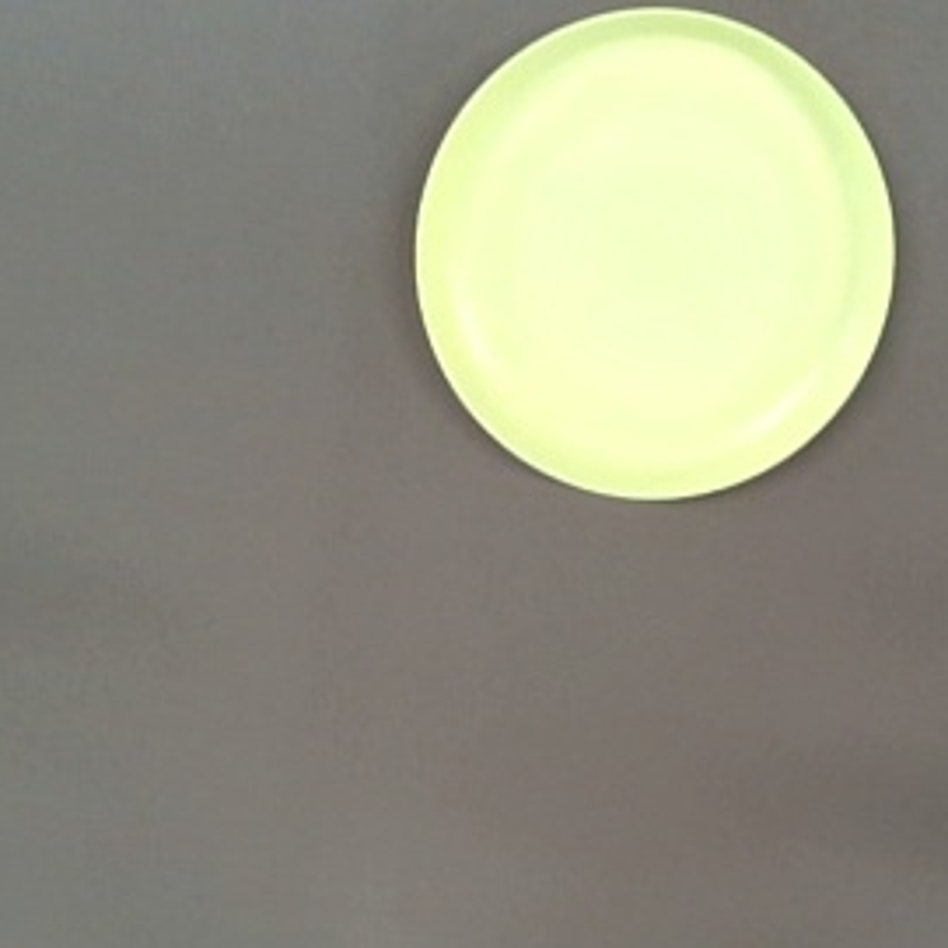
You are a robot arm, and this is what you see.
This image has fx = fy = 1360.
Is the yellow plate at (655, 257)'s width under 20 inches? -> Yes.
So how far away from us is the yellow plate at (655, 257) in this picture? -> Depth: 53.6 centimetres.
